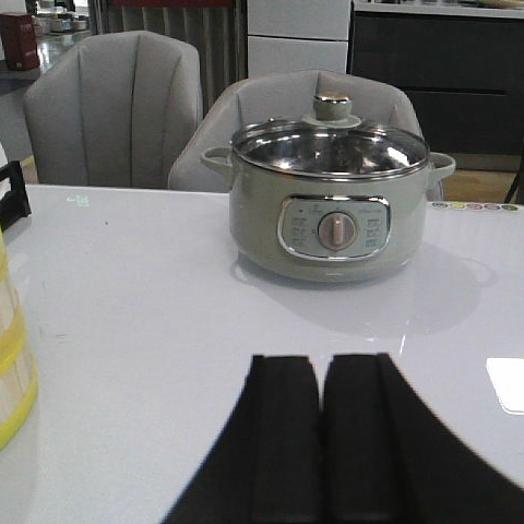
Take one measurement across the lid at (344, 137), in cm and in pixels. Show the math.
Physical span ≈ 22.3 cm
Endpoints: (249, 126), (428, 148)
Span in the image = √((428 − 249)² + (148 − 126)²) = 180 px
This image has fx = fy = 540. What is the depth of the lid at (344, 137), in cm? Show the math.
Distance = focal length × physical span / span in the image = 540 × 22.3 / 180 = 66.9 cm
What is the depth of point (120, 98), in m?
1.477
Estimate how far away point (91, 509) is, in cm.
36.0
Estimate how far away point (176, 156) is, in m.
1.406
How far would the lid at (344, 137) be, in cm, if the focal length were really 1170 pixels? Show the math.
Distance = focal length × physical span / span in the image = 1170 × 22.3 / 180 = 144.9 cm
